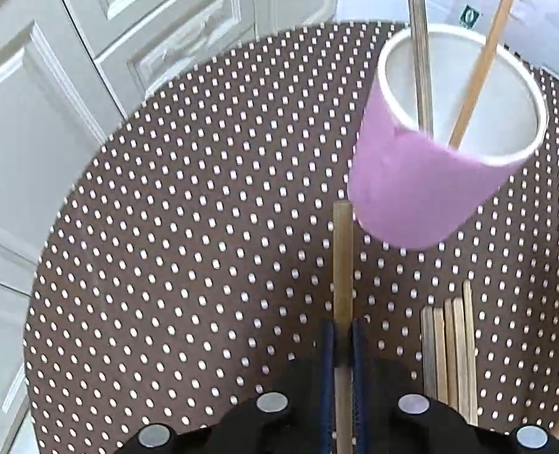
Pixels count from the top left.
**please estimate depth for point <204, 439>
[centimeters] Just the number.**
7.1

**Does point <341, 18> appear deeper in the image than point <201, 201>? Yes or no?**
yes

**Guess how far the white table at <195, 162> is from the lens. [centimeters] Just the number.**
not in this picture

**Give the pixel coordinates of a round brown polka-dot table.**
<186, 256>

